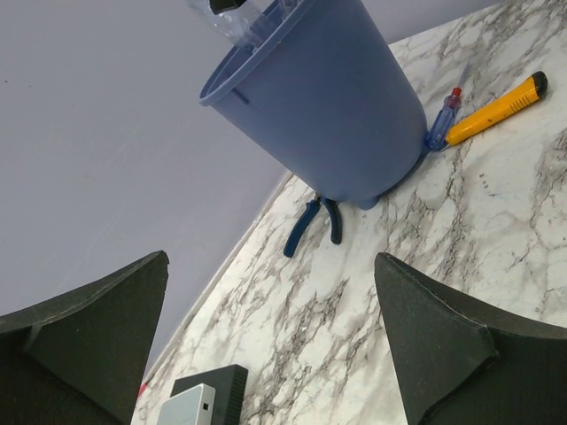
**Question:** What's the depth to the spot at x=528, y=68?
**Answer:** roughly 46.0 centimeters

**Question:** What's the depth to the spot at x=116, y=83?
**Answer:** roughly 62.8 centimeters

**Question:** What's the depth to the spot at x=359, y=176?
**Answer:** roughly 46.9 centimeters

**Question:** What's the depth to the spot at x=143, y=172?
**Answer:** roughly 67.2 centimeters

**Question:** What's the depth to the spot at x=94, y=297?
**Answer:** roughly 9.4 centimeters

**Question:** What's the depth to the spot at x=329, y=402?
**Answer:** roughly 38.0 centimeters

